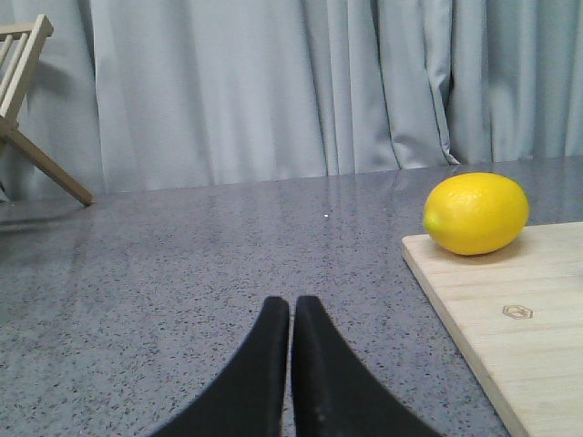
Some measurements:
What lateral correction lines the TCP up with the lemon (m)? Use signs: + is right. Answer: 0.139
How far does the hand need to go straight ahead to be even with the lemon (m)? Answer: 0.210
